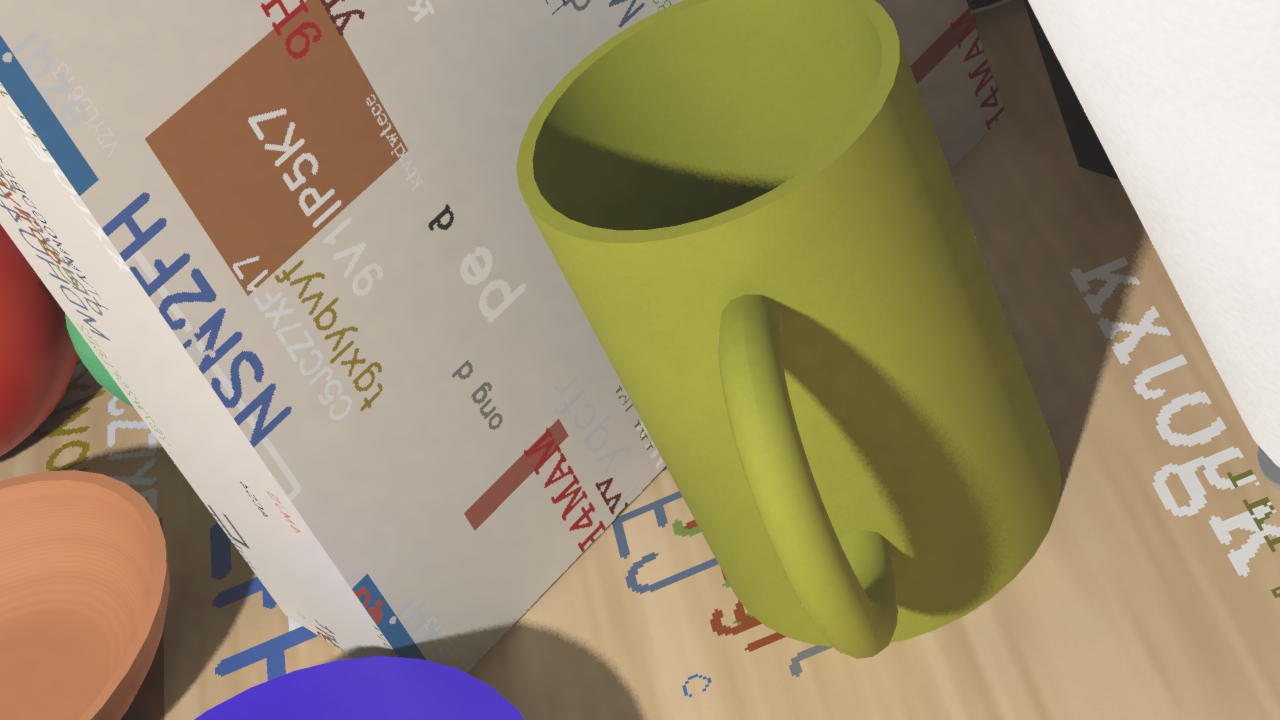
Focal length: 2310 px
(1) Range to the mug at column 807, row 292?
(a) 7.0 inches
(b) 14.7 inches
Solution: (b) 14.7 inches
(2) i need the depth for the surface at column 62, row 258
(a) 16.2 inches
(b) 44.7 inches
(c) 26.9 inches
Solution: (a) 16.2 inches
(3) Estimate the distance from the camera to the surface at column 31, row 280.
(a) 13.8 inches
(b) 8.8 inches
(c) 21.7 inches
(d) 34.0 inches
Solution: (c) 21.7 inches
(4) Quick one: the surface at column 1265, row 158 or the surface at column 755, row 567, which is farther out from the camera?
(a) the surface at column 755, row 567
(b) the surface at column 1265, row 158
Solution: (a) the surface at column 755, row 567
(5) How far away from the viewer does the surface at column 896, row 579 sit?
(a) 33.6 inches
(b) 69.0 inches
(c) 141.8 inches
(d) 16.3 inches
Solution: (d) 16.3 inches
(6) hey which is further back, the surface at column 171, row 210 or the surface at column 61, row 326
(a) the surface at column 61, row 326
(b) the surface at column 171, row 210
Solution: (a) the surface at column 61, row 326
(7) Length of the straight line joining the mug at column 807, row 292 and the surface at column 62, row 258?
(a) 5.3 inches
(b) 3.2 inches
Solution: (a) 5.3 inches
